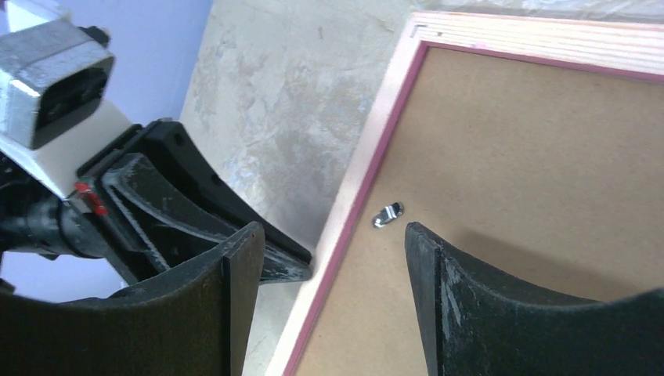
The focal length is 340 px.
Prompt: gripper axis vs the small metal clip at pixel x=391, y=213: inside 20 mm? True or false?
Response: False.

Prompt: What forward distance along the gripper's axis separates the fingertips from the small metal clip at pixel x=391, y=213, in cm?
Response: 2.8

